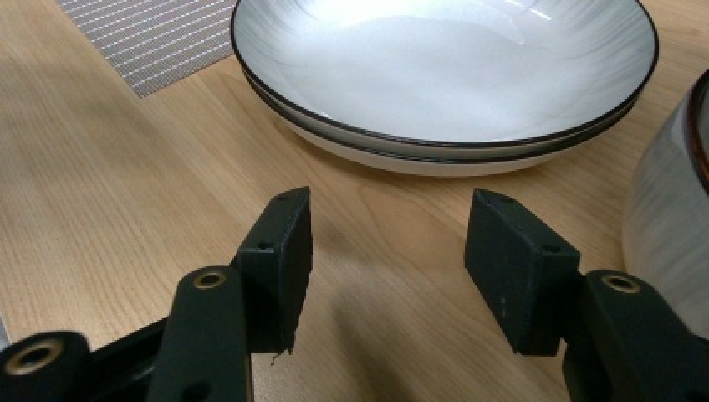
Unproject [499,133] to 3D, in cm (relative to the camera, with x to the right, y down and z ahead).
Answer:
(6.1, -2.8, 15.3)

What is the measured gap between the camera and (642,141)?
0.536ft

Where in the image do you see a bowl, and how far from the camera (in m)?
(669, 168), 0.081 m

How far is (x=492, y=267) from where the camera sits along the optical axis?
0.279 feet

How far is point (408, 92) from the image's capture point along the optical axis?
175 millimetres

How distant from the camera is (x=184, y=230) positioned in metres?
0.142

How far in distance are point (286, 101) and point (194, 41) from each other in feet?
0.456

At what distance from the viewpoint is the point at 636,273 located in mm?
92

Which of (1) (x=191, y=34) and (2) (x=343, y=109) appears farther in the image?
(1) (x=191, y=34)

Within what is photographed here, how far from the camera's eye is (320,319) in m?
0.120

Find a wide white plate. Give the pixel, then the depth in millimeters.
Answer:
(443,76), 181 millimeters

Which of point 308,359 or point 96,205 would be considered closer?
point 308,359

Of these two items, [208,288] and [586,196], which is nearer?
[208,288]

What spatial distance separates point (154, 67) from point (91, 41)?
0.196ft

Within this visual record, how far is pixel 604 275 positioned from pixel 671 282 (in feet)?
0.083

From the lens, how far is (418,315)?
120 millimetres

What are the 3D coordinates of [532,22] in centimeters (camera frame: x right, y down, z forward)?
(9.5, -9.5, 19.3)

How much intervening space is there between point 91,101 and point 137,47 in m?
0.050

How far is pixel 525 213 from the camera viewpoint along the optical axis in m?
0.082
